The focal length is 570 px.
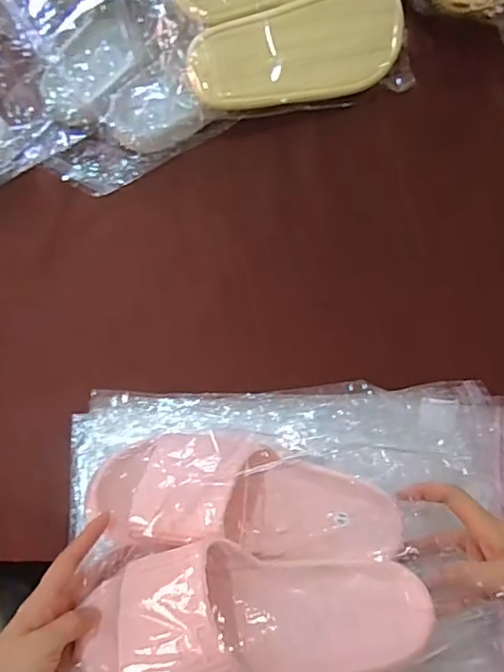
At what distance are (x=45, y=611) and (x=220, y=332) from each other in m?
0.321

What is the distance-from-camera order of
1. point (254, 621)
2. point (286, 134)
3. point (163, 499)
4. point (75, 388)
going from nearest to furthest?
point (254, 621) < point (163, 499) < point (75, 388) < point (286, 134)

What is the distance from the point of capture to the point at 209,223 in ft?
2.116

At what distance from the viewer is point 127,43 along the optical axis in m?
0.664

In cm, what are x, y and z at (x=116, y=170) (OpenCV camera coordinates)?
(-15.5, -18.8, 66.9)

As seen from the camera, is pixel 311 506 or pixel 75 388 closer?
pixel 311 506

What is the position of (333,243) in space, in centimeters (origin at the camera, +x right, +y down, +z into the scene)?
(8.9, -9.9, 62.6)

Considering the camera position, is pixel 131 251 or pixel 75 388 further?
pixel 131 251

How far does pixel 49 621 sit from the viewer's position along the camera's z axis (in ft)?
1.277

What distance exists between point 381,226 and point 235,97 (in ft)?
0.724

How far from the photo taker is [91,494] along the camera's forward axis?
475 mm

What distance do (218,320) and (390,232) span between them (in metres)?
0.207

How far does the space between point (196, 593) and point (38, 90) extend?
60.1 cm

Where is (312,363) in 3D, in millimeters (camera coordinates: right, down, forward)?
(67, 31, 616)

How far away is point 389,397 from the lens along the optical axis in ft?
1.758

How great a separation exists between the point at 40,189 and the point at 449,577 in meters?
0.568

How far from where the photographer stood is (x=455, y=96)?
68.6 centimetres

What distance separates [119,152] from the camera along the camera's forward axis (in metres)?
0.670

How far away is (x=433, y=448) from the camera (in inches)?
20.30

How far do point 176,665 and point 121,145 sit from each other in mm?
544

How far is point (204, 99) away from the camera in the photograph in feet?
2.163

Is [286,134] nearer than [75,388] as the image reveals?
No

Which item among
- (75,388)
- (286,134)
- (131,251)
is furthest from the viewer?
(286,134)
